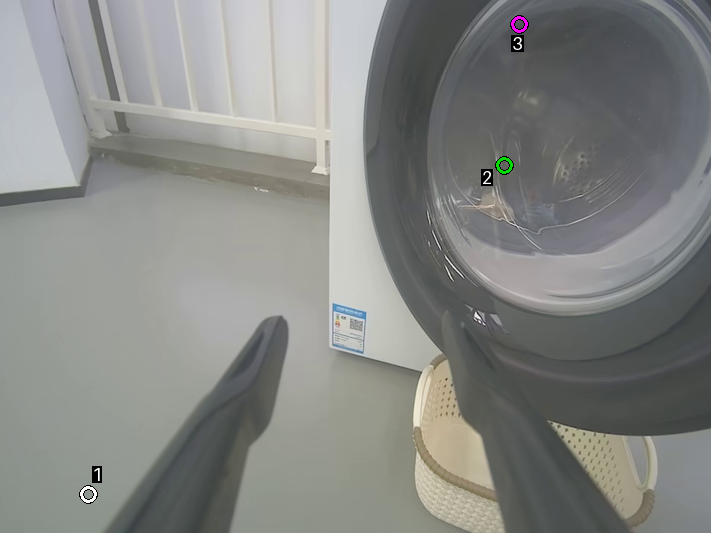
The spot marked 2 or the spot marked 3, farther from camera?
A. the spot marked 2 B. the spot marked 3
A

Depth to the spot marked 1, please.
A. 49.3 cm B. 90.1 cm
A

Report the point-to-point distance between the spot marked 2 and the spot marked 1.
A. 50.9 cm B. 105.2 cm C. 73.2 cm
C

